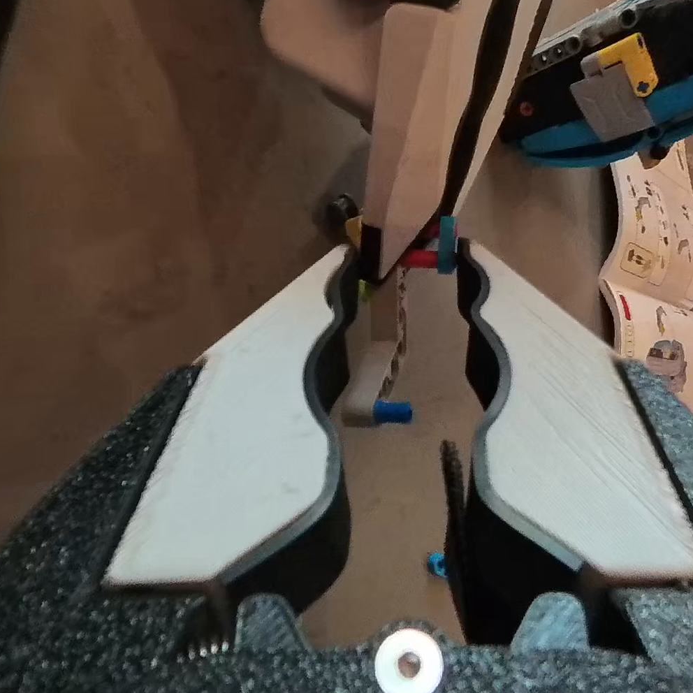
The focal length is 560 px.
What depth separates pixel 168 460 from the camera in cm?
8.2

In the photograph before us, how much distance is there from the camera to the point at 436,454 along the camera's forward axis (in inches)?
9.22

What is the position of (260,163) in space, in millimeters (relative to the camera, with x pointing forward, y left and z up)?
(192, 28, 63)

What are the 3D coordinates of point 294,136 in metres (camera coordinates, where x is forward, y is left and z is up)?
(0.200, 0.017, 0.076)

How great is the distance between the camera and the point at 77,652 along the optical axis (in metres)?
0.062

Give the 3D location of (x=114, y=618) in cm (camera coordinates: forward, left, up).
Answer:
(6.5, 2.4, -2.8)

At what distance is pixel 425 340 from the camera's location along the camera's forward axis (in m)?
0.234

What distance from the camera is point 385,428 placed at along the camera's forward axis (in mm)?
219

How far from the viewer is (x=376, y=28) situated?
0.128m

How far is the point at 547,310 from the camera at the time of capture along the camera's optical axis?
10.2cm

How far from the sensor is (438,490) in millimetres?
234

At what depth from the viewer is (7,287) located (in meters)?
0.151
